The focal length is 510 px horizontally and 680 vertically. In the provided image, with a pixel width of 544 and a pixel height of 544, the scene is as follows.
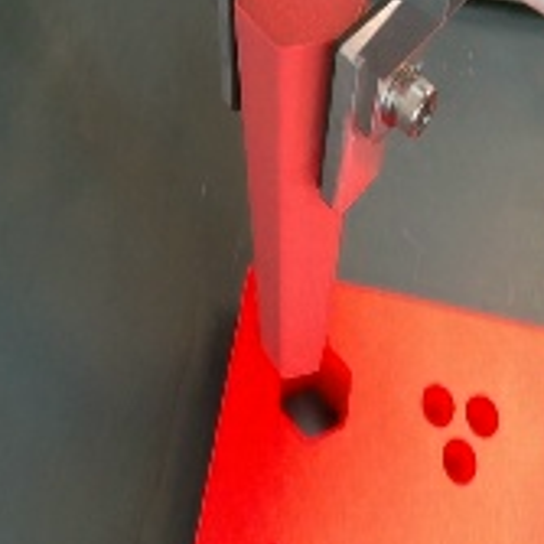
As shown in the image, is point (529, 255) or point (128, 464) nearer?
point (128, 464)

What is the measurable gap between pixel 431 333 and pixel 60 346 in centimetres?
17.0

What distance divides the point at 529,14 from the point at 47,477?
0.420m

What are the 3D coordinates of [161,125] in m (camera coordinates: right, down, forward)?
(-0.059, -0.059, 0.268)

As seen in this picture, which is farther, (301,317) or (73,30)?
(73,30)

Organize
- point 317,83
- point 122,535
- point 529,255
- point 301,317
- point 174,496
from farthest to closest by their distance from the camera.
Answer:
point 529,255 → point 174,496 → point 122,535 → point 301,317 → point 317,83

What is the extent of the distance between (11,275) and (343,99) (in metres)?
0.151

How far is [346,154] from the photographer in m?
0.127

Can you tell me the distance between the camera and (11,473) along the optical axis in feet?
0.631

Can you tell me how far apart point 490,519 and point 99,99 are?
22.6 cm

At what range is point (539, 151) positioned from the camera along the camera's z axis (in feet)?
1.163

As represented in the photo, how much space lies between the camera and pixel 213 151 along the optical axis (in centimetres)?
29.5

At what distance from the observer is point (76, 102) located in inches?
9.12

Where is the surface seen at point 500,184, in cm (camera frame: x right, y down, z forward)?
(15.4, -4.5, 34.4)

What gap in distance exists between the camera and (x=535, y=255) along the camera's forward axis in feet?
1.065

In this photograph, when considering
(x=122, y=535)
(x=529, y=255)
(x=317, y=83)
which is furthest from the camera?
(x=529, y=255)

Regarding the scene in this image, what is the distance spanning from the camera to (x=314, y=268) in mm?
180

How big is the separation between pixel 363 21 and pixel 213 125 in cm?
19.5

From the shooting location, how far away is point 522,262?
0.322 metres

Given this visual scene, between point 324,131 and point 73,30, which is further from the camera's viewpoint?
point 73,30

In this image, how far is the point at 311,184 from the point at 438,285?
194mm

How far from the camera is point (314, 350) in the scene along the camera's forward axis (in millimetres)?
226

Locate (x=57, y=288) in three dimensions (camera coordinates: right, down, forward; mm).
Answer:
(-91, 5, 214)
